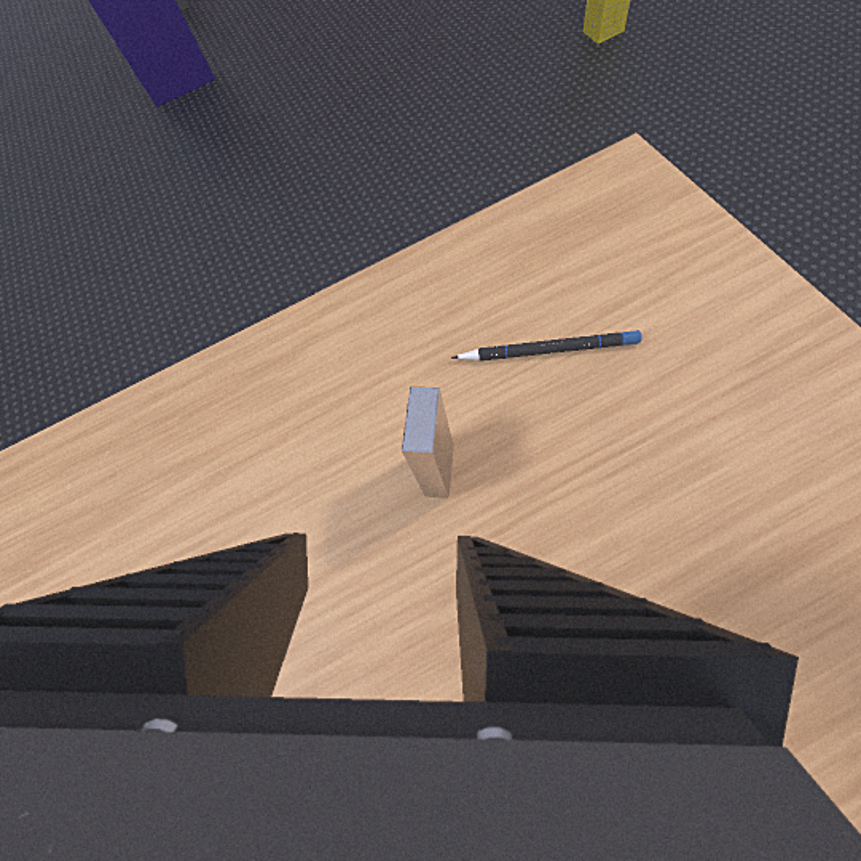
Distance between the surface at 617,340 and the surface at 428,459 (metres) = 0.18
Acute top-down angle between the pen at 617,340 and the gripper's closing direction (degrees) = 3
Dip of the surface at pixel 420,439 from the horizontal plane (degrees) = 0
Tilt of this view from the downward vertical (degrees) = 25
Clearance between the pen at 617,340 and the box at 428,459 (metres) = 0.07
